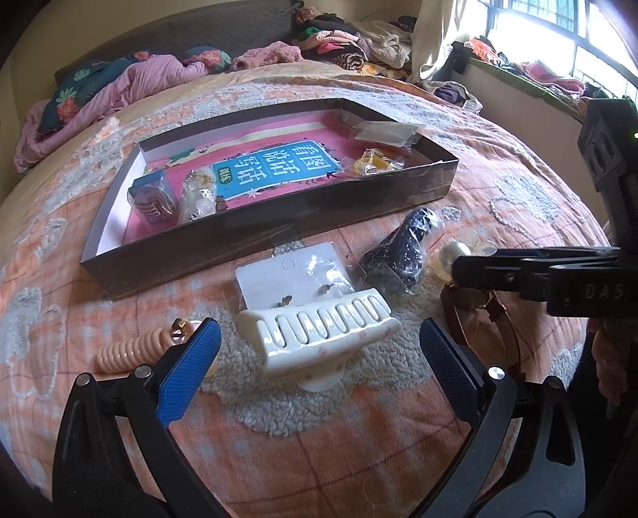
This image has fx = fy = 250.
> Compute the depth of the earring card @ [291, 274] in camera coordinates. [inches] Just the number.
5.6
> Determine whether the small blue case @ [153, 197] or the point at [196, 234] is closer to the camera.
point at [196, 234]
> Please tell me the depth of the open box @ [259, 227] as seen from the camera. [inches] Just the number.
5.7
> distance from camera to the point at [454, 234]? [inches] Just the number.
7.2
> I'm checking: the point at [173, 315] further than 2 inches from the camera? Write 1 for yes and 0 for no.
1
> Which object has the greater depth, the point at [449, 350] or the point at [513, 348]?
point at [513, 348]
> What depth does the camera see the point at [376, 315] at? [inches] Just the number.
4.4
> What's the spatial distance between the earring card @ [291, 274] and the small blue case @ [153, 197]? [inches] Just the number.
4.7
